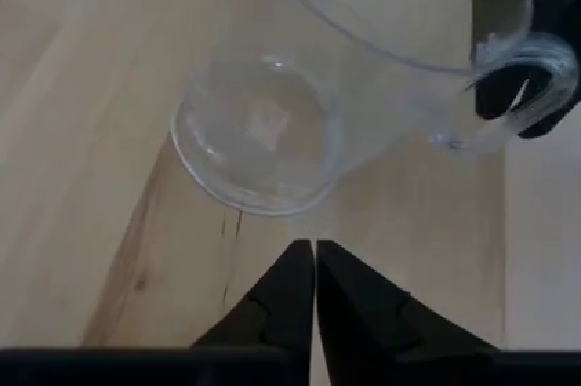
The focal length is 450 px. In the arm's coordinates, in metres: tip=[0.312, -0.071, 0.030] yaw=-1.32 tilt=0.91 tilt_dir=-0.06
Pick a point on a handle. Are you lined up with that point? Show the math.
Handle: pixel (543, 51)
Going straight down, the gripper lands at: (269, 300)
Error right in the image ≈ 0.036 m
Error up in the image ≈ 0.040 m
Image right, in the arm's axes = (cos(yaw), sin(yaw)) = (cos(-1.32), sin(-1.32)) = (0.248, -0.969)
Image up, in the arm's axes = (-sin(yaw), cos(yaw)) = (0.969, 0.248)
Move = error right * image right + error up * image up = 0.036 * (0.248, -0.969) + 0.040 * (0.969, 0.248) = (0.048, -0.025) m
Target = tip + move = (0.312, -0.071) + (0.048, -0.025) = (0.360, -0.096) m
Distance to move = sqrt(0.048^2 + (-0.025)^2) = 0.054 m
Lined up (within 0.02 m)? 0.054 >= 0.02, so no
